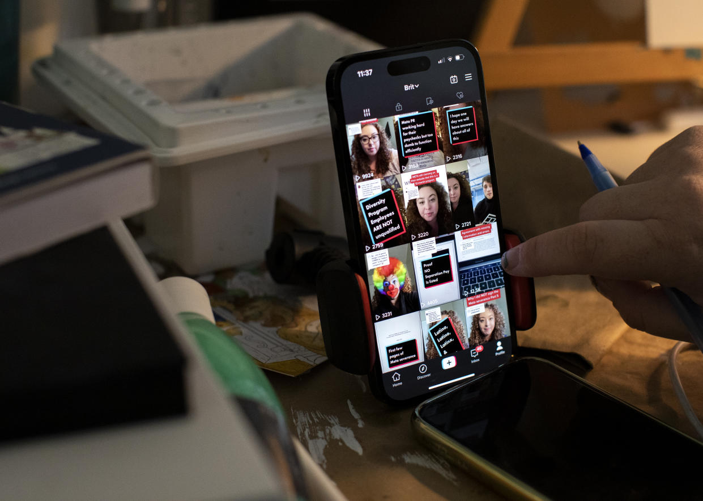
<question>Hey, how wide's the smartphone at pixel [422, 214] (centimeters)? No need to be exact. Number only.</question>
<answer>7</answer>
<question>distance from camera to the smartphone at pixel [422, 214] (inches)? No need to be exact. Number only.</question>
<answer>17</answer>
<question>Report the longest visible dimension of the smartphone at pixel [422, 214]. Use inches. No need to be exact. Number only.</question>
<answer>6</answer>
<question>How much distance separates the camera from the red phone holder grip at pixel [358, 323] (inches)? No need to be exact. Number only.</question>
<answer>16</answer>
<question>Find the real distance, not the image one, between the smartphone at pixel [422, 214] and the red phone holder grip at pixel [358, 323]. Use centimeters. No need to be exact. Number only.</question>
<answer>6</answer>
